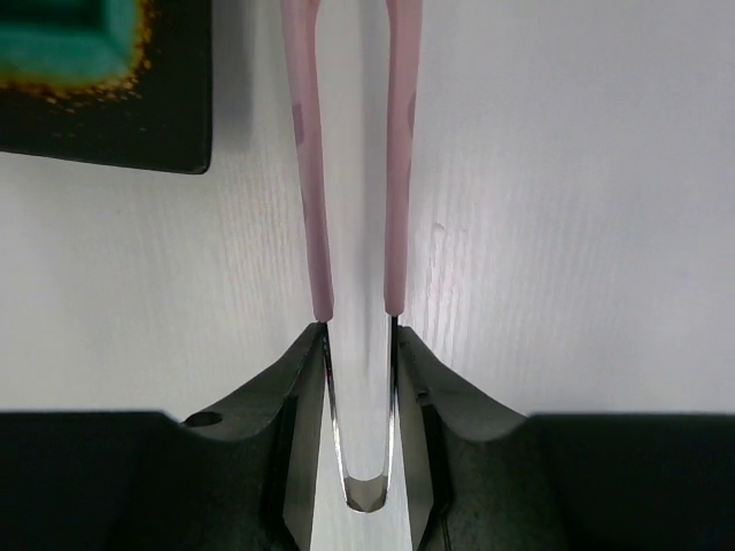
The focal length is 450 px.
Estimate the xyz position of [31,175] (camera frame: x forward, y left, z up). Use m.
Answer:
(0.175, 0.134, 0.041)

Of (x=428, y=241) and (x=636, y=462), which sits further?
(x=428, y=241)

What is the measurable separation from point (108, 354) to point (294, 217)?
0.109m

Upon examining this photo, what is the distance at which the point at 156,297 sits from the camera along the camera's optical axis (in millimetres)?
193

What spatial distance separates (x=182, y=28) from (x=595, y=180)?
0.156 metres

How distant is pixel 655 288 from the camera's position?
18.8cm

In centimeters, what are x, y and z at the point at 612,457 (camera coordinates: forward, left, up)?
(3.2, -1.8, -1.3)

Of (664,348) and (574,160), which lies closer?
(574,160)

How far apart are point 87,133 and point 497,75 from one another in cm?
14.3

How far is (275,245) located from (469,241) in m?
0.079

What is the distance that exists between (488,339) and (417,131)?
9.4 cm

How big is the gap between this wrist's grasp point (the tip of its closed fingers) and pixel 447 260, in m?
0.057

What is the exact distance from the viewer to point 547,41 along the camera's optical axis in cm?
15.7

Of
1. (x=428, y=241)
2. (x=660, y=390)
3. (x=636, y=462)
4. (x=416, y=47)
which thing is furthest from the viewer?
(x=660, y=390)

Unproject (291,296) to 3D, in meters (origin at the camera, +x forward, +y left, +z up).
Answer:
(0.192, 0.033, -0.007)

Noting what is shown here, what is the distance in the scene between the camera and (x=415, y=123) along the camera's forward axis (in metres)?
0.167

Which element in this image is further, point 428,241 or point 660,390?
point 660,390

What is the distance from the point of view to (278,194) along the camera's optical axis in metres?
0.177

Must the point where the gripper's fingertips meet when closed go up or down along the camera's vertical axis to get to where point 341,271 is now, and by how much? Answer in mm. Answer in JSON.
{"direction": "up", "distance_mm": 23}

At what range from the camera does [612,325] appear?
0.194 metres

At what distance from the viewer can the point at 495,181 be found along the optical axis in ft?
0.571

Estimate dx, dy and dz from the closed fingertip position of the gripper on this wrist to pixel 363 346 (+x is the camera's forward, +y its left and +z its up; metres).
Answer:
(0.048, 0.001, -0.010)

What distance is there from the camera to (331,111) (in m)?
0.166

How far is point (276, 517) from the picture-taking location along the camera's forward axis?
64 millimetres

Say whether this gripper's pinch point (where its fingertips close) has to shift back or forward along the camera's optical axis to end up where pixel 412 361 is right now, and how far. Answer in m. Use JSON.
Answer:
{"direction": "back", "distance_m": 0.040}

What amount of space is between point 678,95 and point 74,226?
0.787 feet

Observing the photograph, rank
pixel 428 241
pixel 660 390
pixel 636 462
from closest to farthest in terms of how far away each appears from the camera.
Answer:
pixel 636 462, pixel 428 241, pixel 660 390
